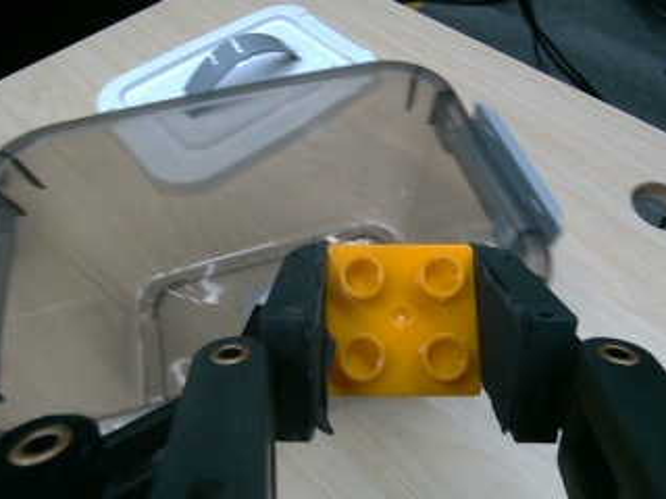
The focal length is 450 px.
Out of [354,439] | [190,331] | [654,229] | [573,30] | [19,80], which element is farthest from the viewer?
[573,30]

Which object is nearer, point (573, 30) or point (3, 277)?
point (3, 277)

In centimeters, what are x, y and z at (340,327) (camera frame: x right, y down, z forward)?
(0.2, 1.6, 9.2)

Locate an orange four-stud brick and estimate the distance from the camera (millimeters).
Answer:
(398,317), 91 millimeters

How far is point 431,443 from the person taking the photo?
0.865 ft

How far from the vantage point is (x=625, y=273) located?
317 mm

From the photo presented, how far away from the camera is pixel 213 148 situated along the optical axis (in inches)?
10.59

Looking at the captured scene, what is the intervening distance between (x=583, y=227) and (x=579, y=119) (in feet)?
0.411

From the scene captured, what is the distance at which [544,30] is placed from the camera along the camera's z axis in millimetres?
1514

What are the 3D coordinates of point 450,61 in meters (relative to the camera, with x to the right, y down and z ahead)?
(0.120, -0.192, 0.452)

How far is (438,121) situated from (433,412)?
173mm

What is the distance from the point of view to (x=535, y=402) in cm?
7.0

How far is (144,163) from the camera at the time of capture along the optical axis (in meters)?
0.265

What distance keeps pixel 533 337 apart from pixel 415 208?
247mm

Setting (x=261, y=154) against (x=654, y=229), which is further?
(x=654, y=229)

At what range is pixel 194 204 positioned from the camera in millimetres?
300

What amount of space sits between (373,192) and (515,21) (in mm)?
1564

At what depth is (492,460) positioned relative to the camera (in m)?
0.257
